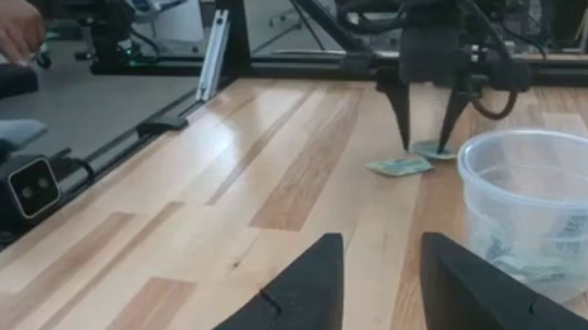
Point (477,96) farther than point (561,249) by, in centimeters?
Approx. 18.4 centimeters
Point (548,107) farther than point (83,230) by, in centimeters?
Approx. 16.6 centimeters
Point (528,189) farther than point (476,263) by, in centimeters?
Approx. 24.8 centimeters
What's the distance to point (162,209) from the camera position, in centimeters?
Approx. 45.1 centimeters
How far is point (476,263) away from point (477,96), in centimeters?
Approx. 40.1 centimeters
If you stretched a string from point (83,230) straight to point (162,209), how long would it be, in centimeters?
Approx. 6.6 centimeters
